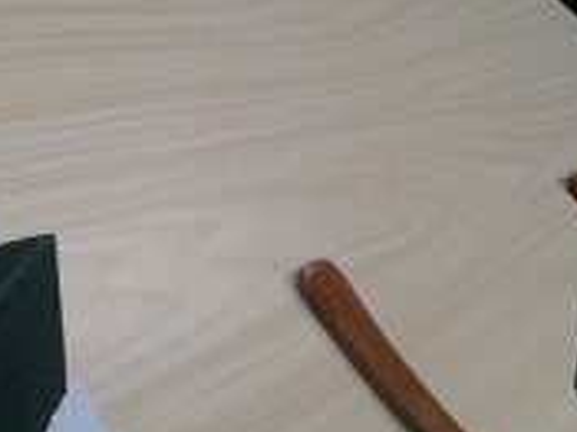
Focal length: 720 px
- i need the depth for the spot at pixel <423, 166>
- 32.2 cm
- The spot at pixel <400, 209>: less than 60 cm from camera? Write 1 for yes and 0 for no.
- 1
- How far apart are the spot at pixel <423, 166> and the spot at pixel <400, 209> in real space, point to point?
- 3.7 cm
